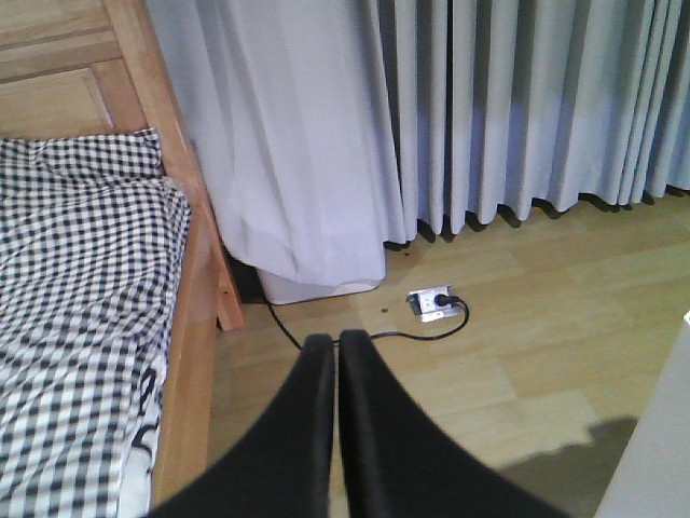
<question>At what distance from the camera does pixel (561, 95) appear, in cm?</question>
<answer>Maybe 150.5 centimeters.</answer>
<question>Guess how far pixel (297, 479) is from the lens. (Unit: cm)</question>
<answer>Depth: 6.9 centimeters.</answer>
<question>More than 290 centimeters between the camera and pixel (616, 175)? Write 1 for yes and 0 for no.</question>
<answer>0</answer>
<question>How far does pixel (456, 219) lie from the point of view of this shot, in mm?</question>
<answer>The camera is 1609 millimeters from pixel (456, 219).</answer>
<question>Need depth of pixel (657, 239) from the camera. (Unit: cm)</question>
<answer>Roughly 155.8 centimeters from the viewpoint.</answer>
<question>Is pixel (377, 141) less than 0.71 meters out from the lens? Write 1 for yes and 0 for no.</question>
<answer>0</answer>
